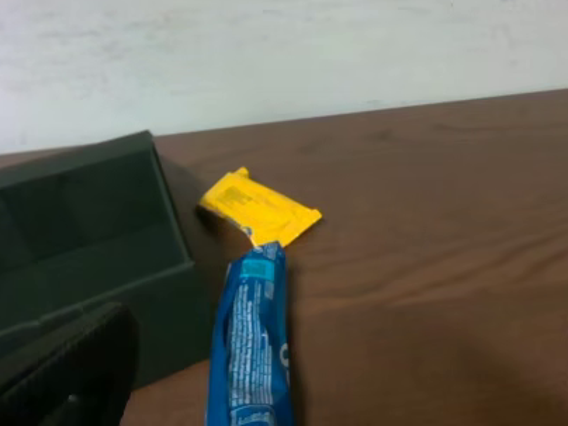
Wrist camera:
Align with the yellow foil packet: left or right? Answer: left
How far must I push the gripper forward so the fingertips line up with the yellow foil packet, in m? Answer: 0.286
